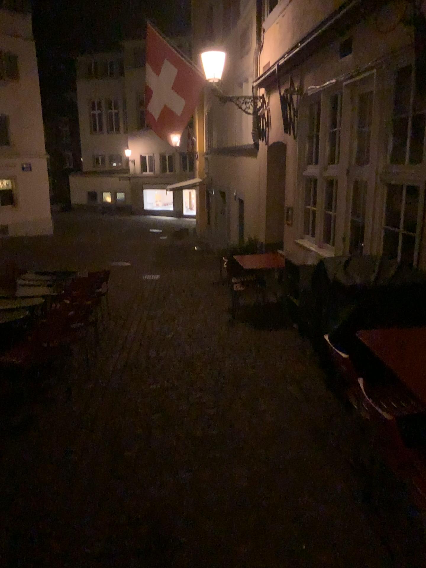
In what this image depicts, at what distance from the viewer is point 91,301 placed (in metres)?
4.59

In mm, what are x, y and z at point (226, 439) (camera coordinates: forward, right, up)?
(3111, 94, -1065)

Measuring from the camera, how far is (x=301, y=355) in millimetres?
4785

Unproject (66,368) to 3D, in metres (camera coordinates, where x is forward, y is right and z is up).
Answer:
(4.45, -1.37, -0.85)

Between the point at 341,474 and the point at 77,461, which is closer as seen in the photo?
the point at 341,474

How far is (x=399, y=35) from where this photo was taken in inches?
167

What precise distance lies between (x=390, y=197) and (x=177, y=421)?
2.98 metres

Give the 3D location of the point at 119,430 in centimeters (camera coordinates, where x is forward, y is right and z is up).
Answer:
(331, -65, -107)

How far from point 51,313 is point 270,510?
2.22 metres

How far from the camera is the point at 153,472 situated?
277 centimetres

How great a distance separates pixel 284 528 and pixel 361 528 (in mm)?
365

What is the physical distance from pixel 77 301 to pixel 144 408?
1421 mm

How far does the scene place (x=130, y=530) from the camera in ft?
7.43

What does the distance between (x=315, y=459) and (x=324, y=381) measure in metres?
1.27

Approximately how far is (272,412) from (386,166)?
2.72 m

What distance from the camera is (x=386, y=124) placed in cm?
467

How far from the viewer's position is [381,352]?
256cm

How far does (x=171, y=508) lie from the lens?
2432mm

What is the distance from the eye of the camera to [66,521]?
236cm
